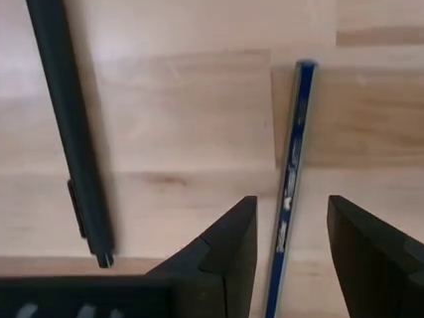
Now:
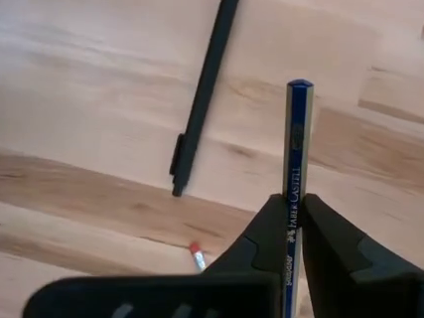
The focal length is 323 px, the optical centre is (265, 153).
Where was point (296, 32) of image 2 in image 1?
out of view
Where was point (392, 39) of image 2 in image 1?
out of view
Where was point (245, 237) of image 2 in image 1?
on the gripper
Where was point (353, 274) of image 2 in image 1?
on the gripper
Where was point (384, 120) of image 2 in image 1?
[395, 58]
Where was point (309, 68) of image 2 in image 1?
[223, 4]
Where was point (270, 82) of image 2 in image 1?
[168, 54]
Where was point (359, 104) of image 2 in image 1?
[340, 42]
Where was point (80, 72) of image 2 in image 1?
out of view
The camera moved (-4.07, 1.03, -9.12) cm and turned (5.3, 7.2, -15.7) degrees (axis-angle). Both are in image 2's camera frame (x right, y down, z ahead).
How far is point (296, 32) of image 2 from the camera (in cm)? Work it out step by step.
Match in image 1: out of view, so can't triangulate
Estimated depth ≈ 19.0 cm
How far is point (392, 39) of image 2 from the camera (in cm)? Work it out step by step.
Match in image 1: out of view, so can't triangulate
Estimated depth ≈ 18.9 cm
